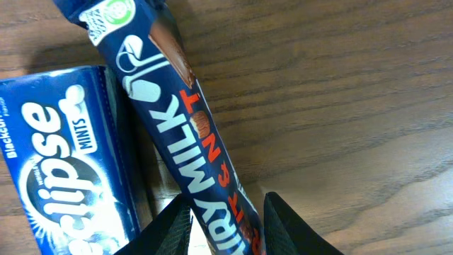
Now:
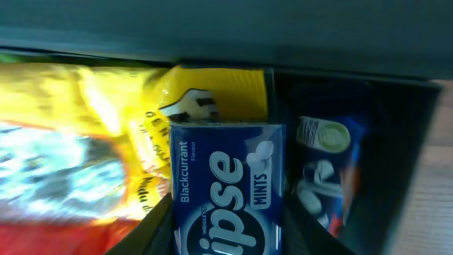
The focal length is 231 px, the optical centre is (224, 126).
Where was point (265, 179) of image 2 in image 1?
moved
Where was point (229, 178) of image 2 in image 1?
moved
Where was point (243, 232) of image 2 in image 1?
moved
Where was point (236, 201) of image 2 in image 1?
moved
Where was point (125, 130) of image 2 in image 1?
out of view
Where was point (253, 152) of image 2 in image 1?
moved
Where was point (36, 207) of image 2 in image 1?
out of view
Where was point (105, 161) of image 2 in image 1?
out of view
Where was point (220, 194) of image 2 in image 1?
moved
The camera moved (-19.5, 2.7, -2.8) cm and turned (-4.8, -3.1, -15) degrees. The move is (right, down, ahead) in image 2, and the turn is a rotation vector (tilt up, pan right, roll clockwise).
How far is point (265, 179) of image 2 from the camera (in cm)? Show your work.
Same point in image 1: it moved, so can't triangulate
Depth by eye ≈ 7.0 cm
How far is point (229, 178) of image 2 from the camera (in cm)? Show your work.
Same point in image 1: it moved, so can't triangulate
Depth by eye ≈ 7.0 cm
